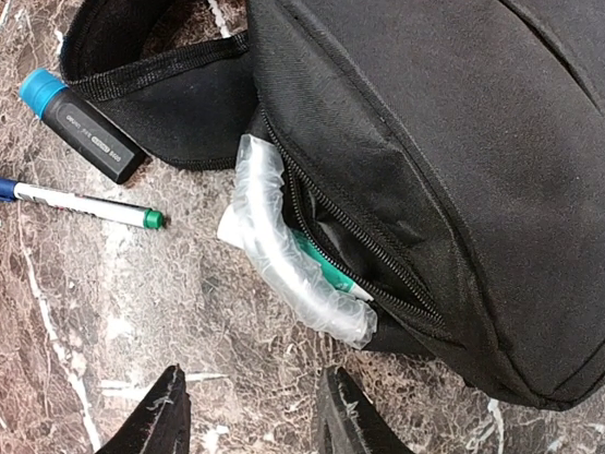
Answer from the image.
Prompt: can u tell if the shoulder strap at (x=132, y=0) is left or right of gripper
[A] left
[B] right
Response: A

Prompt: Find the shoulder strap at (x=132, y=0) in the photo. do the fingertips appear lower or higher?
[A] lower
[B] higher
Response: A

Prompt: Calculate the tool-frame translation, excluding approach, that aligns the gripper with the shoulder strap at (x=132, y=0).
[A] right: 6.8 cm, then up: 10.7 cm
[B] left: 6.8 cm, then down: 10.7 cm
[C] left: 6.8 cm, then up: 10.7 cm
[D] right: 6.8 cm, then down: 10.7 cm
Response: C

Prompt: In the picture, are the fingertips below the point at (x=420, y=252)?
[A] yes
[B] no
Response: A

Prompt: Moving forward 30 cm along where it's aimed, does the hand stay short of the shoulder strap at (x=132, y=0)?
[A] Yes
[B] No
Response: B

